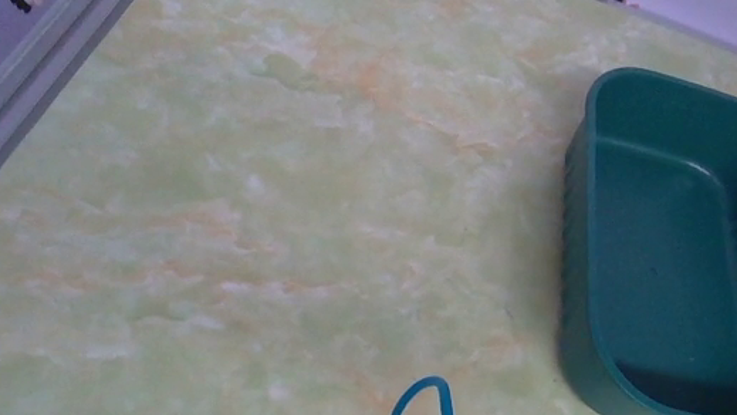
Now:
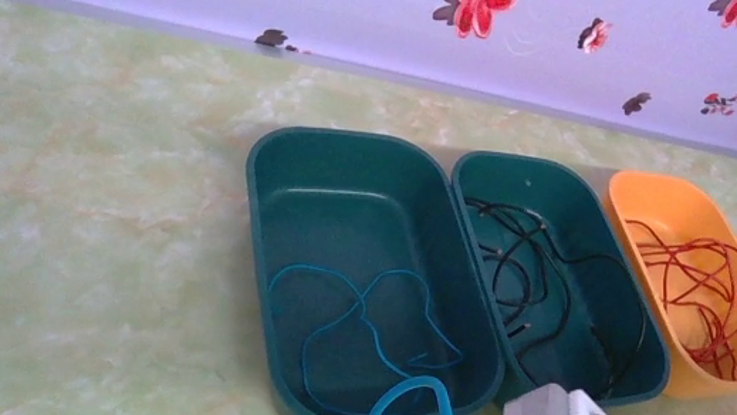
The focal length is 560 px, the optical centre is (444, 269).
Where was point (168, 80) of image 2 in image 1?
[502, 9]
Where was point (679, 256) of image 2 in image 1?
out of view
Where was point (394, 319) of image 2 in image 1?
[697, 306]
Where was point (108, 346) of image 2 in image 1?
[413, 251]
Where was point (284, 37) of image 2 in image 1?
out of view
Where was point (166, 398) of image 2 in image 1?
[457, 319]
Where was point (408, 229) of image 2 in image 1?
[725, 212]
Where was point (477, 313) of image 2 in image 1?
out of view
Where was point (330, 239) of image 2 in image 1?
[639, 201]
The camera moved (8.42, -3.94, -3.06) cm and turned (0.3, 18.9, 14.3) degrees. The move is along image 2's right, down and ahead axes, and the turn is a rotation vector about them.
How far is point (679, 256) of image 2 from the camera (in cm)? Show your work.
Match in image 1: out of view, so can't triangulate
Depth: about 65.3 cm
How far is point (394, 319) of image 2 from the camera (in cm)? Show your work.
Match in image 1: (697, 306)
Lens distortion: small
Without the rotation = (697, 306) rotated by (-0.3, -18.9, -14.3) degrees = (500, 269)
Parallax in x = 500 - 394 = 106 px
Pixels from centre = 500 - 444 = 56 px
Depth = (focal length * move right - pixels from centre * move ahead) / parallax = (560 * 8.42 - 56 * (-3.06)) / 106 = (4715.2 - (-171.36)) / 106 = 4886.56 / 106 = 46.1 cm
